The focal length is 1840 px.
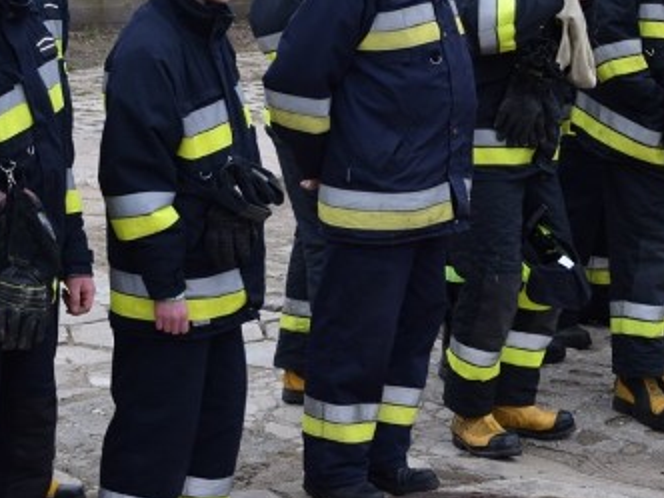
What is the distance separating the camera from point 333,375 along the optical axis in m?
5.49

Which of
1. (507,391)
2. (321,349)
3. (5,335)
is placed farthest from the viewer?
(507,391)

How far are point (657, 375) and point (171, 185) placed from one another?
105 inches

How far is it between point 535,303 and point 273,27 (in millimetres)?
1328

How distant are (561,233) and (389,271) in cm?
101

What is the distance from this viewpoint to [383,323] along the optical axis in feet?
17.9

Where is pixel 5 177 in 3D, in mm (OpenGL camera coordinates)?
(-745, 164, -4196)

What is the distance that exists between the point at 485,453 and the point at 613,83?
1.38 metres

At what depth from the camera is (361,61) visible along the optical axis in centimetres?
537

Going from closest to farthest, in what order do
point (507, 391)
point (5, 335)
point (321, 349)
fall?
point (5, 335) → point (321, 349) → point (507, 391)

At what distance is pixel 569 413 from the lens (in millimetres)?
6710

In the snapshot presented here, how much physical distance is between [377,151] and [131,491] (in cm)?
125

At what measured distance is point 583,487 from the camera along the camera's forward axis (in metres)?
5.93

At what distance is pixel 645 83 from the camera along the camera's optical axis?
6.42 metres

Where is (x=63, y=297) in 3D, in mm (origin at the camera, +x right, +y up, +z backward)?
(-680, -121, -4673)

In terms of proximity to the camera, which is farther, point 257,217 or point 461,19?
point 461,19

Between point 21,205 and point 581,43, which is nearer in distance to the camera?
point 21,205

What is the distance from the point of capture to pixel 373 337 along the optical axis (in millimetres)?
5455

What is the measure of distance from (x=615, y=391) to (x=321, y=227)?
5.89 ft

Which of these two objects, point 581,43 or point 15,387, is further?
point 581,43

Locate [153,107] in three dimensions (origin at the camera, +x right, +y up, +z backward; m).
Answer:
(-0.45, 0.35, -4.57)

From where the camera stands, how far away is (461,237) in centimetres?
609

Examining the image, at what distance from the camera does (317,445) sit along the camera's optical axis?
220 inches
